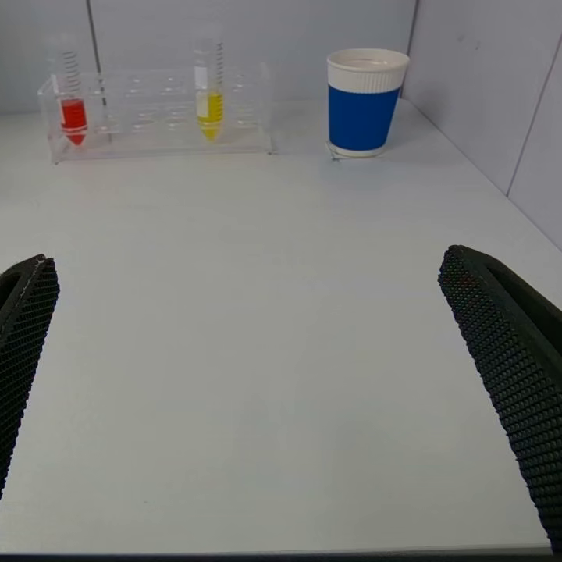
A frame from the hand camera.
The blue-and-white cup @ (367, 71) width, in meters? 0.064
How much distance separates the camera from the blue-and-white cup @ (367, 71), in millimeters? 463
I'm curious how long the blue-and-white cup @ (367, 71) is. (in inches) 4.3
